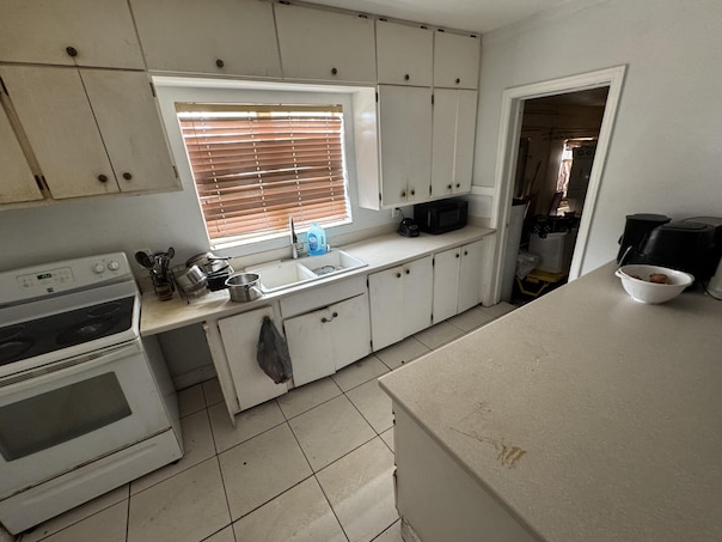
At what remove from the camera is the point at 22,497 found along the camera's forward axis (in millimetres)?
1327

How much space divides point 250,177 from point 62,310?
1314 mm

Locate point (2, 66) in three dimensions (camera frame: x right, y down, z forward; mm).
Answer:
(-1393, -793, 1174)

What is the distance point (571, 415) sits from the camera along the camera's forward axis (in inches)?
31.7

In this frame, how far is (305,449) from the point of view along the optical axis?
1.76 m

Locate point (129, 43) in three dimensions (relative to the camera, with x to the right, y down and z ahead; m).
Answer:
(-1.04, -1.02, 1.37)

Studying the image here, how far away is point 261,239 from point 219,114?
2.77 ft

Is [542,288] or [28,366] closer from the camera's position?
[28,366]

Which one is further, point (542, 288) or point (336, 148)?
point (542, 288)

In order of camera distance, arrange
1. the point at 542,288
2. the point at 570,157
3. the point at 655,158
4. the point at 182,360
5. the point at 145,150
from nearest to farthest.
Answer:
the point at 145,150, the point at 655,158, the point at 182,360, the point at 542,288, the point at 570,157

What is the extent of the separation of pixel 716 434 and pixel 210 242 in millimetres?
2429

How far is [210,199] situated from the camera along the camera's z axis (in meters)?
2.04

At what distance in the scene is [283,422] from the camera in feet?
6.35

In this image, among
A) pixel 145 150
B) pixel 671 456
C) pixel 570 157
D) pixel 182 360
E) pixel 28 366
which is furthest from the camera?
pixel 570 157

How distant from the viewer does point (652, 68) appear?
1.72m

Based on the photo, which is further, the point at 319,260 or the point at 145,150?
the point at 319,260

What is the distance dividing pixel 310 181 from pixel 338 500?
2.08m

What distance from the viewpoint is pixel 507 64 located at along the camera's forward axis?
7.81 feet

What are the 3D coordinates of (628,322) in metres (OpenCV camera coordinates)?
(1.04, 0.20, 1.18)

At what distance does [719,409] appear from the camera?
0.79m

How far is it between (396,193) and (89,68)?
184cm

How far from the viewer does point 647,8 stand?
5.53 feet

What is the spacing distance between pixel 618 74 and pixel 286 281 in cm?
251
